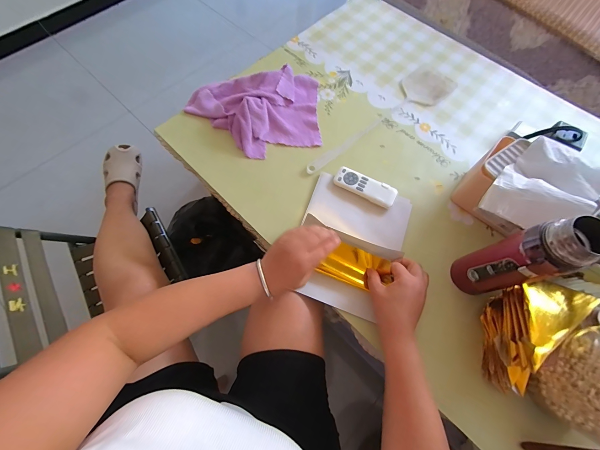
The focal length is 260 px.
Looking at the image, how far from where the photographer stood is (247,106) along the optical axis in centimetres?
55.5

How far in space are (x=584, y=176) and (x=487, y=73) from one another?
17.00 inches

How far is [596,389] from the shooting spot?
36.0cm

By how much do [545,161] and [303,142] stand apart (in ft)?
1.41

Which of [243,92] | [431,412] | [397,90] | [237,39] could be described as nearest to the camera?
[431,412]

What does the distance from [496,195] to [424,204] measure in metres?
0.14

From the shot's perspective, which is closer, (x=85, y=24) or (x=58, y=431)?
(x=58, y=431)

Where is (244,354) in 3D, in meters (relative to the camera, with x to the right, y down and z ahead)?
(-0.101, 0.235, 0.469)

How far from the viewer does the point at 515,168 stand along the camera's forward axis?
0.44 meters

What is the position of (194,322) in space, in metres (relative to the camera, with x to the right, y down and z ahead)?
(-0.148, 0.136, 0.361)

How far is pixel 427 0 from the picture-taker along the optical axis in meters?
1.05

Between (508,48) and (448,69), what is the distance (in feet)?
1.74

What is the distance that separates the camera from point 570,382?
1.197 feet

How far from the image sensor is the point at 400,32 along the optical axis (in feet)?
2.43

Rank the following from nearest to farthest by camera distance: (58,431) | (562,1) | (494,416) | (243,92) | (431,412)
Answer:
1. (58,431)
2. (431,412)
3. (494,416)
4. (243,92)
5. (562,1)

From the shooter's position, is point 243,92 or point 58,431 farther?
point 243,92

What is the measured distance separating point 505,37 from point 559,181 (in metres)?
0.88

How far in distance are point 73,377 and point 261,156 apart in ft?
1.48

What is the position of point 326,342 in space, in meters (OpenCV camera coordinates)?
(0.130, 0.582, 1.281)

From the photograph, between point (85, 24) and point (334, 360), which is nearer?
point (334, 360)

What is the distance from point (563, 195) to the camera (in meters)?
0.37

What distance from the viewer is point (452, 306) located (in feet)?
1.51

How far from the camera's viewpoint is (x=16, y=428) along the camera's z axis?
201 mm
